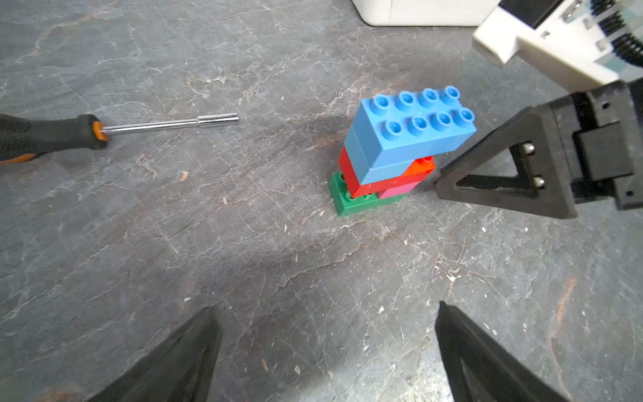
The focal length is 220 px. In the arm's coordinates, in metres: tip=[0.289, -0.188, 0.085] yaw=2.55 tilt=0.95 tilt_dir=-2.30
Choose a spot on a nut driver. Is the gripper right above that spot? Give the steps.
Nut driver: pixel (69, 134)
Spot straight below the gripper: (305, 321)
Error right in the picture ≈ -0.172 m
Error up in the picture ≈ 0.109 m
Picture right, in the arm's axes = (cos(yaw), sin(yaw)) = (cos(2.55), sin(2.55)) = (-0.830, 0.558)
Picture up, in the arm's axes = (-sin(yaw), cos(yaw)) = (-0.558, -0.830)
Move = error right × picture right + error up × picture up = -0.172 × (-0.830, 0.558) + 0.109 × (-0.558, -0.830) = (0.082, -0.186) m
Target = tip + move = (0.289, -0.188) + (0.082, -0.186) = (0.371, -0.374) m
Length of the move = √(0.082² + (-0.186)²) = 0.203 m
Lined up (within 0.02 m)? 0.203 ≥ 0.02, so no
